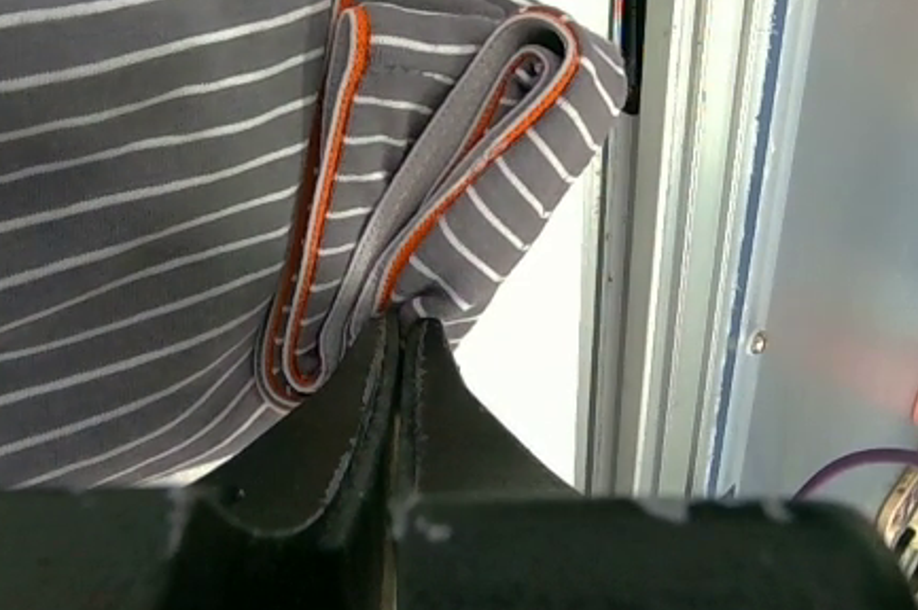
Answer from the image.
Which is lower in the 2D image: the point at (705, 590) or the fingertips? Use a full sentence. In the 2D image, the point at (705, 590) appears lower than the fingertips.
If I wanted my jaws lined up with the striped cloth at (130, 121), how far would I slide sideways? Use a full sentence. The off-center distance of the striped cloth at (130, 121) from the gripper centerline is 1.5 in left.
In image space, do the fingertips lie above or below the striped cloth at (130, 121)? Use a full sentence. The fingertips appear below the striped cloth at (130, 121) in the image.
